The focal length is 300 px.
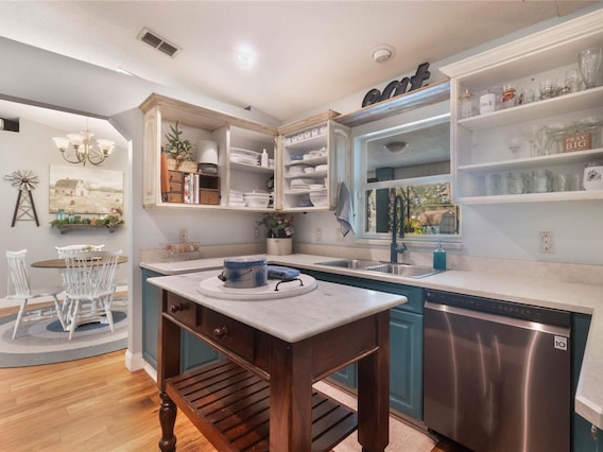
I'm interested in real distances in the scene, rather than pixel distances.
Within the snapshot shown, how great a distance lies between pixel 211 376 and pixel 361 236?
75.1 inches

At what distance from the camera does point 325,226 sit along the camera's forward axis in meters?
3.30

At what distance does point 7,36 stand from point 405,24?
9.66 ft

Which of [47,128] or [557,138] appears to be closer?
[557,138]

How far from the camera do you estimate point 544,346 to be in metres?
1.37

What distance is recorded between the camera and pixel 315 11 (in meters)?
1.93

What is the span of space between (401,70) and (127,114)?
242 cm

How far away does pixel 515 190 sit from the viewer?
1.90m

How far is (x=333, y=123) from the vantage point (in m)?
2.85

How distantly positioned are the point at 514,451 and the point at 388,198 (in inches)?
78.2

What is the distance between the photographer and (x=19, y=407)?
2.10 meters

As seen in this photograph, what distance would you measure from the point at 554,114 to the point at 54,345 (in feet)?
15.6

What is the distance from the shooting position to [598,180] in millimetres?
1571

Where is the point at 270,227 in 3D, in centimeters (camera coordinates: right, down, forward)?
(-35, 2, 339)

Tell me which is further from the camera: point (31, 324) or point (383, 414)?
point (31, 324)

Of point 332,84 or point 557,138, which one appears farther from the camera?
point 332,84

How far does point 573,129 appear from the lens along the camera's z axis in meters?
1.71

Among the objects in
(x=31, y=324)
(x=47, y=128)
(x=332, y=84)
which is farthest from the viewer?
(x=47, y=128)

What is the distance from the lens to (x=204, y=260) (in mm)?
2823

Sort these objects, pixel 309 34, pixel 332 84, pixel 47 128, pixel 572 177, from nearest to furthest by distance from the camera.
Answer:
1. pixel 572 177
2. pixel 309 34
3. pixel 332 84
4. pixel 47 128

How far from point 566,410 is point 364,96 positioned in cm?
267

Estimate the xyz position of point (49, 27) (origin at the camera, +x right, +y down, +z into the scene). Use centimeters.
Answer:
(-182, -144, 218)

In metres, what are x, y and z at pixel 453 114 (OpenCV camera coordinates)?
(1.02, -0.75, 2.02)
